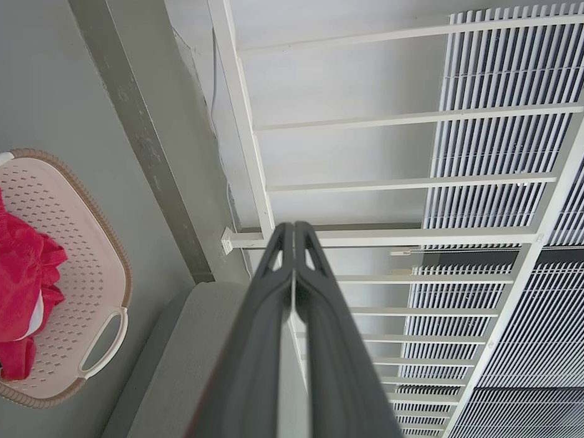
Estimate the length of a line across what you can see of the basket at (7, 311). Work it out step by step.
Physical size ~ 25.5 cm
Opposite edges: (7, 152), (7, 398)
Size in the image = 398 - 152 = 246 px
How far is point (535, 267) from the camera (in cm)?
103.1
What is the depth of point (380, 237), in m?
0.979
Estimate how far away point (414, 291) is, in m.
1.152
